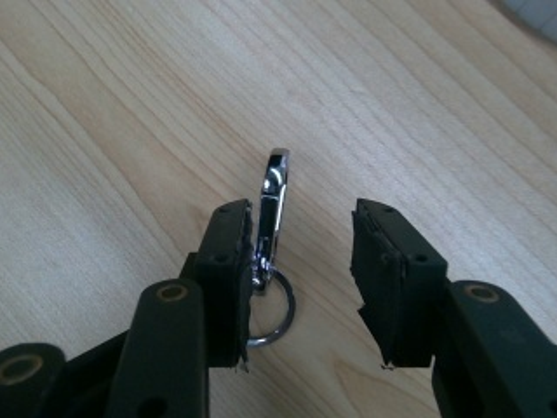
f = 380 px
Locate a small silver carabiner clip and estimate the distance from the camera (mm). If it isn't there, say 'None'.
(274, 204), 108 mm

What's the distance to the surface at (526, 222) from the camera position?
Approximately 133 mm.

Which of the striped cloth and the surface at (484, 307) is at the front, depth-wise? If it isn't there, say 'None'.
None

